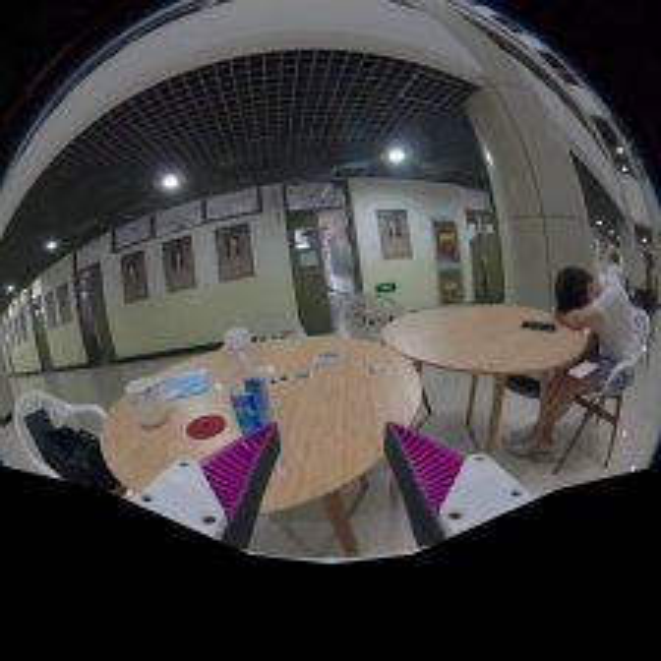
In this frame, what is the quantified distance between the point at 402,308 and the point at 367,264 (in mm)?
2707

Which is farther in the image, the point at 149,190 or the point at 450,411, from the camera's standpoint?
the point at 149,190

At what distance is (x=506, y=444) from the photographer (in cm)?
116.1

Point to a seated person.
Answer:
(600,331)

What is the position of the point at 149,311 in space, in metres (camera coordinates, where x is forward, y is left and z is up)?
(3.849, 3.318, 0.330)

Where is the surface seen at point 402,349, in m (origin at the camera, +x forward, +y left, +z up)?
(0.816, -0.233, -0.066)

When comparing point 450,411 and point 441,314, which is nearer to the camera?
point 441,314

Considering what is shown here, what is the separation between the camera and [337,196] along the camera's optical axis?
162.90 inches

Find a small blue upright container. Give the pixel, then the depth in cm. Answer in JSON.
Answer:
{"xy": [255, 396], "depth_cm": 32.6}

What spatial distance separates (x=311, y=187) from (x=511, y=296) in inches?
141.93

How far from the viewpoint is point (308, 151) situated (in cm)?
267.4

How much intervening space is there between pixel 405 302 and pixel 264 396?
4685 mm

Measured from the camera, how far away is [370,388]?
0.586 metres

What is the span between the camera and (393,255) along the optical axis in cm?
449.8

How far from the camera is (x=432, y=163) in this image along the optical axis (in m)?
3.280

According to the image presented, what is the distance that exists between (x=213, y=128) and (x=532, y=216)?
280.8cm

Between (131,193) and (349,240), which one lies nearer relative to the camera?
(131,193)

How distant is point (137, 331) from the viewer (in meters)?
3.872

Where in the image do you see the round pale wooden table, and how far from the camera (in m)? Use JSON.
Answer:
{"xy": [331, 414], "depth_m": 0.492}

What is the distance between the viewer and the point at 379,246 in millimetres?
4412
